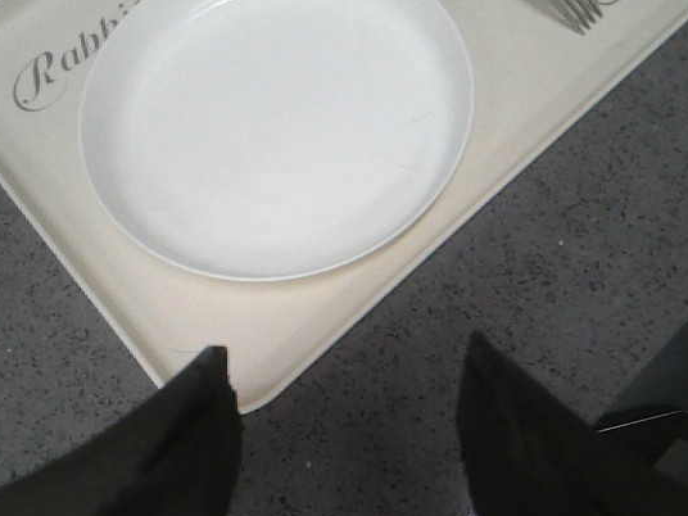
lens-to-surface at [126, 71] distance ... 32.0 cm
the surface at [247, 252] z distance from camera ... 28.6 cm
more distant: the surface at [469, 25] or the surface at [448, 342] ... The surface at [469, 25]
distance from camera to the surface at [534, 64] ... 31.1 cm
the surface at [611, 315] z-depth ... 26.4 cm
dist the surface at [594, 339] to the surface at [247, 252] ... 15.4 cm
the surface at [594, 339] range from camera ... 26.1 cm
